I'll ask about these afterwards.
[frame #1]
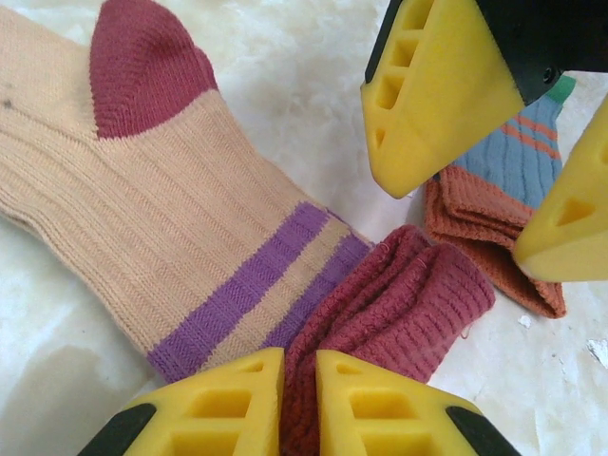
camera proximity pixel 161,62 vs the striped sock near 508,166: Pixel 161,62
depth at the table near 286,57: 8 inches
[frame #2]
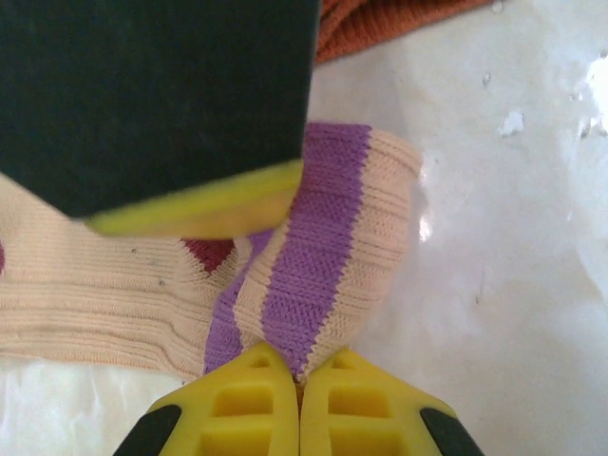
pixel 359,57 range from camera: 5 inches
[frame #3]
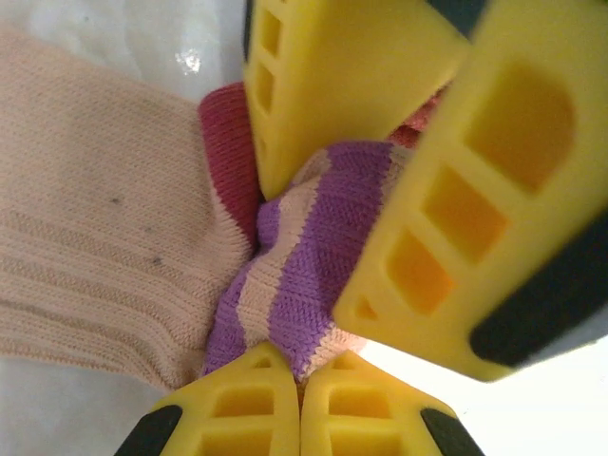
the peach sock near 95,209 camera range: 4 inches
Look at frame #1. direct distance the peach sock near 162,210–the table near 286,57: 5 inches
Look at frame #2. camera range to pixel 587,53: 4 inches
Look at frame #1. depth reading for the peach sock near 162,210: 5 inches
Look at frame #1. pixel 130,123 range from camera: 5 inches
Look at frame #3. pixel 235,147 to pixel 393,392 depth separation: 1 inch
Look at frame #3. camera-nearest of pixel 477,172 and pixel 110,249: Pixel 477,172
